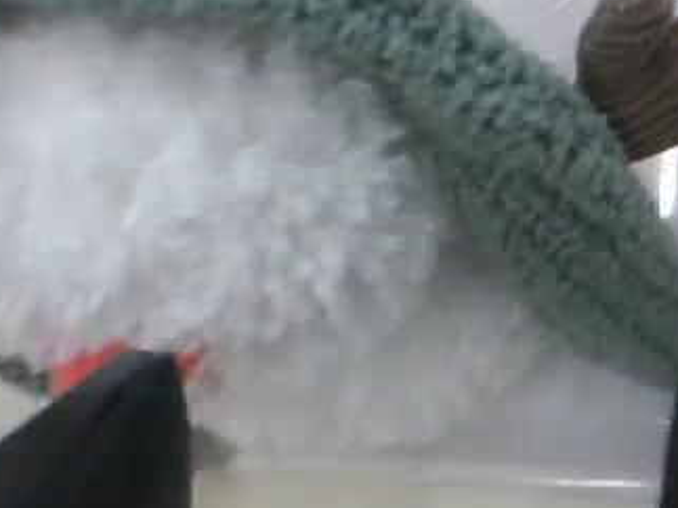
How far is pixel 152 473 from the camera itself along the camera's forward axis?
102 millimetres

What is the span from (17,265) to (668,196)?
0.628ft

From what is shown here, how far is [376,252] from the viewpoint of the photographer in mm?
171

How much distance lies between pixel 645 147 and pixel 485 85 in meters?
0.055

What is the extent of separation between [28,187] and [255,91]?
0.119ft

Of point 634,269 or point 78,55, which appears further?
point 634,269

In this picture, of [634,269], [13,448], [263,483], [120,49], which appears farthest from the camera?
[263,483]

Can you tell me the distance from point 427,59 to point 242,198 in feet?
0.117

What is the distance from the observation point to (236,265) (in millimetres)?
160

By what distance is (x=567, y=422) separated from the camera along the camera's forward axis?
0.291 m

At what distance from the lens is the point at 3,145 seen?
157 millimetres

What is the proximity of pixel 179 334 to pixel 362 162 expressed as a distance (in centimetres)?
4.0

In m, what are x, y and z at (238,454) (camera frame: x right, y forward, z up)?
(-0.032, 0.338, -0.064)

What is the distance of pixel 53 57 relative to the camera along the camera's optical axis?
0.151 metres

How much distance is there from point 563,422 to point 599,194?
0.135m

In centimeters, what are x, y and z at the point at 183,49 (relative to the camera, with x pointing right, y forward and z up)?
(-2.2, 15.0, 2.9)

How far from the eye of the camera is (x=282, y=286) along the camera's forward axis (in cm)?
16.5

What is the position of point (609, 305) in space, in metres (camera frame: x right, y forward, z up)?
(0.055, 0.205, -0.010)

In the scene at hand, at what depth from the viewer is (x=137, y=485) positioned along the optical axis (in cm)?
9.7

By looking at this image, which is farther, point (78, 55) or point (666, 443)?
point (78, 55)

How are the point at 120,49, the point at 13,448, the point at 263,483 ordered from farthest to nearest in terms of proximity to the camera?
the point at 263,483 > the point at 120,49 > the point at 13,448

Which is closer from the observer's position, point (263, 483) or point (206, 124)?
point (206, 124)

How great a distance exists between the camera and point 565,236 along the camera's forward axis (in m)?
0.181
